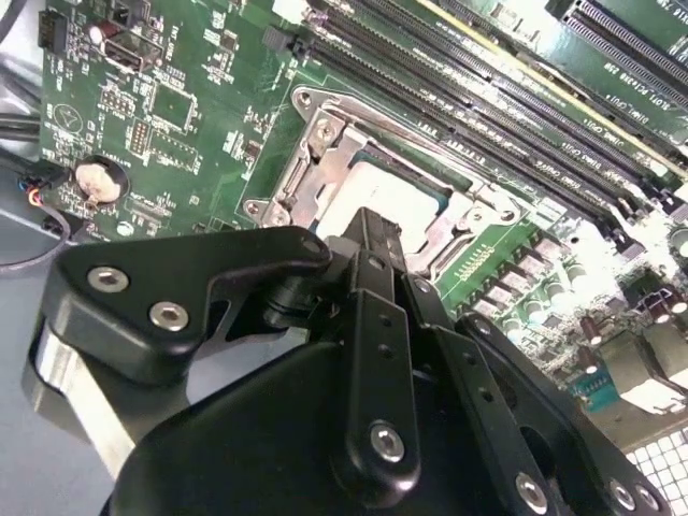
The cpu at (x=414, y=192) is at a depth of 7 inches.
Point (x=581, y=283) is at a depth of 7 inches.
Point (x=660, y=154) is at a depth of 6 inches.
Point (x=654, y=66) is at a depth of 5 inches.
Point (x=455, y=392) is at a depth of 3 inches.
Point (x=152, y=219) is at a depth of 8 inches.
